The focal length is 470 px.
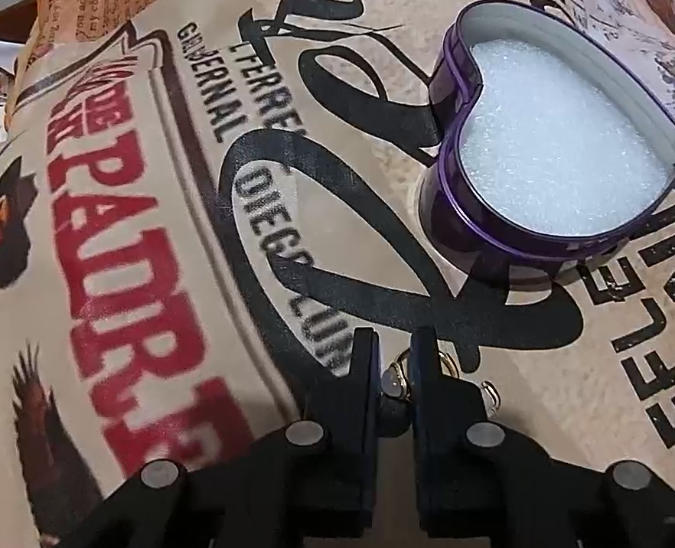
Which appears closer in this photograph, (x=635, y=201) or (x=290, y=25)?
(x=635, y=201)

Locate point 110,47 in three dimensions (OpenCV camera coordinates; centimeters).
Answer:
(-15.8, -14.5, 26.4)

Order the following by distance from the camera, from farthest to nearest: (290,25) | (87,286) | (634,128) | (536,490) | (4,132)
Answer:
(4,132) > (290,25) > (634,128) > (87,286) > (536,490)

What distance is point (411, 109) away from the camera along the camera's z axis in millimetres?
171

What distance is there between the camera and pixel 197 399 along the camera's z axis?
0.382 feet

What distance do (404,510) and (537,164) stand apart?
0.113 meters

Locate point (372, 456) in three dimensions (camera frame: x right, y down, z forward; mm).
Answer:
(5, 33, 79)

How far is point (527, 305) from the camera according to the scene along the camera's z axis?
0.143m

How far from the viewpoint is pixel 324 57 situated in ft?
0.551

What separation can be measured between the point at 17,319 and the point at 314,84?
0.135m

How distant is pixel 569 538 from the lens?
0.175 ft

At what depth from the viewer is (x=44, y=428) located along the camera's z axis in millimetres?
113

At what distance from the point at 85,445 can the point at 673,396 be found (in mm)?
170

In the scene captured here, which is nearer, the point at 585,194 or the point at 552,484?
the point at 552,484

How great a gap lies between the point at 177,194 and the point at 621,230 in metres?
0.141

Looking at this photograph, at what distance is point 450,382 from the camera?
9.8 centimetres

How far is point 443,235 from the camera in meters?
0.146

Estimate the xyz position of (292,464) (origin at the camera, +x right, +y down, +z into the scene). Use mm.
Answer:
(-8, 32, 75)

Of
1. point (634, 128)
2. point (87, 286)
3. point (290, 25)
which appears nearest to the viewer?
point (87, 286)

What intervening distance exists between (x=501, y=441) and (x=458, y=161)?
0.075m

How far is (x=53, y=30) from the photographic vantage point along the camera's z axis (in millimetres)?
264

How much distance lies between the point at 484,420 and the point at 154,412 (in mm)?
80

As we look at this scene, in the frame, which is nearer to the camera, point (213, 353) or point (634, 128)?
point (213, 353)
